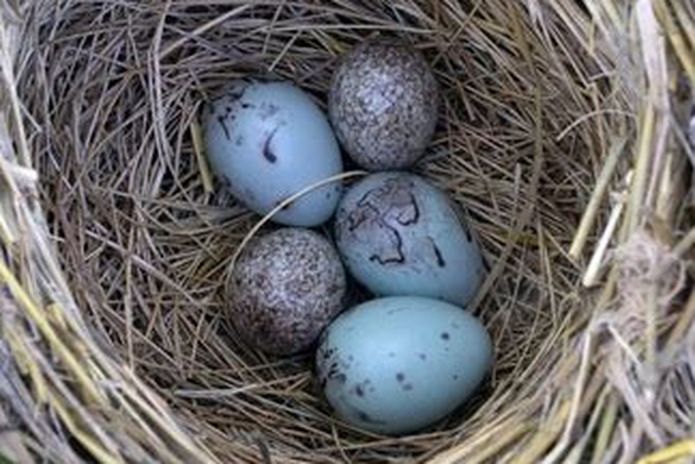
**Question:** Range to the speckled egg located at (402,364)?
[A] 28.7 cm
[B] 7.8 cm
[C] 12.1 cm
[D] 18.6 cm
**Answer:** A

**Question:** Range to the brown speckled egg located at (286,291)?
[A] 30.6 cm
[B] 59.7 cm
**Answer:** A

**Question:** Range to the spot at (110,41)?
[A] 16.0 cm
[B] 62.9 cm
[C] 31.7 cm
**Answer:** C

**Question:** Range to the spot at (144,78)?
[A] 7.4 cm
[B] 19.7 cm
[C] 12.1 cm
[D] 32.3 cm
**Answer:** D

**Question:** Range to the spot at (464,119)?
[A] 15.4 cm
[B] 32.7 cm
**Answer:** B

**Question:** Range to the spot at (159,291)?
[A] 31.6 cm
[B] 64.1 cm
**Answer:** A

